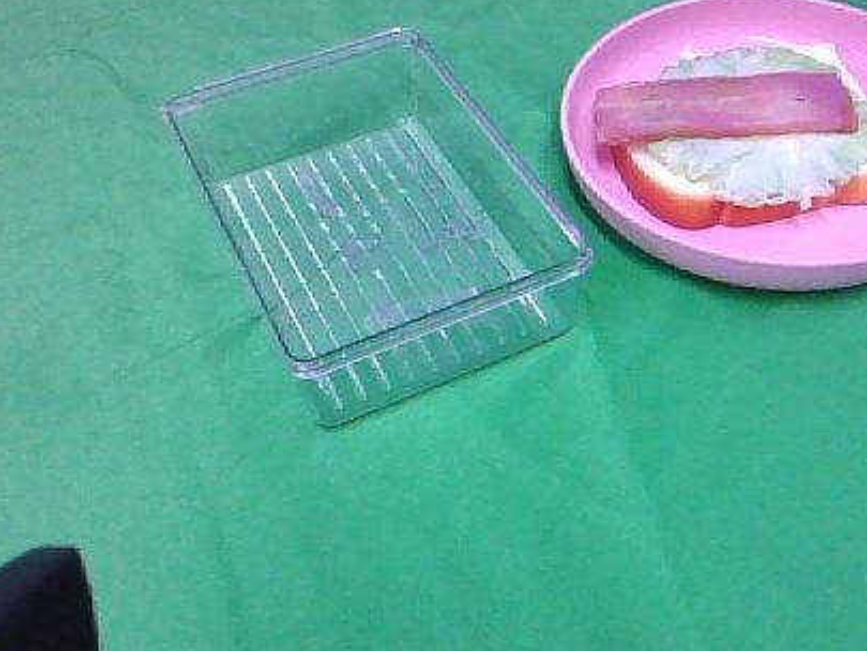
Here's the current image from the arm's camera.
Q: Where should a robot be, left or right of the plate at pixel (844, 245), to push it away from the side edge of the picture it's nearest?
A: right
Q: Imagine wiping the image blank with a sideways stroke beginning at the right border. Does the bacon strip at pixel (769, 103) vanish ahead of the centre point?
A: yes
